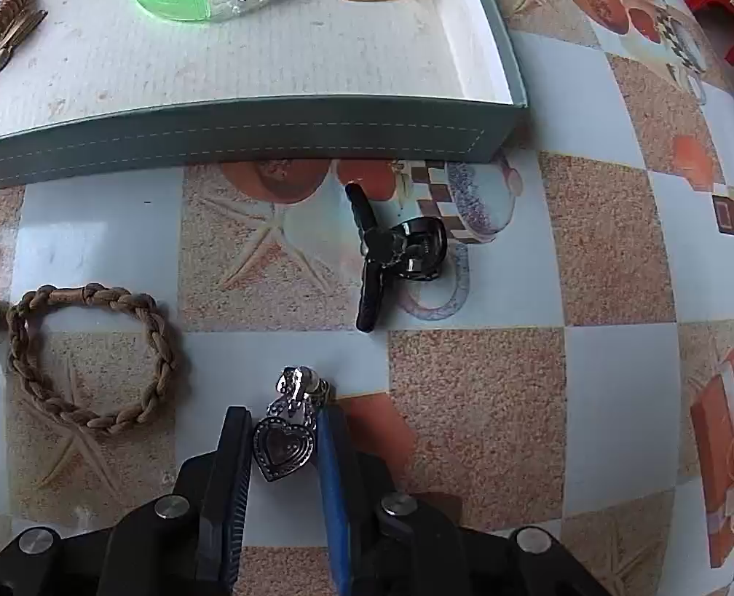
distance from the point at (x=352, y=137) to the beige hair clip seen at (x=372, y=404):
beige hair clip not visible
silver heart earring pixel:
(x=286, y=439)
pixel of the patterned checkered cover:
(x=585, y=249)
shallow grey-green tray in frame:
yes
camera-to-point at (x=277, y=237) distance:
136 mm
